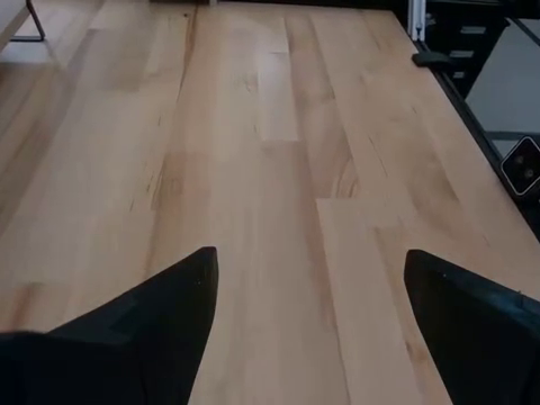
[INFO] shallower of the surface at (x=392, y=339) and the surface at (x=331, y=228): the surface at (x=392, y=339)
[INFO] the surface at (x=374, y=360)/the surface at (x=262, y=64) farther from lens: the surface at (x=262, y=64)
[INFO] distance camera to the surface at (x=407, y=246): 31.4 cm
[INFO] the surface at (x=374, y=360) ↔ the surface at (x=329, y=180) distance: 17.1 cm
[INFO] measured distance the surface at (x=518, y=270) to the surface at (x=407, y=246): 9.6 cm
[INFO] the surface at (x=329, y=180) depth from viewpoint: 35.9 cm
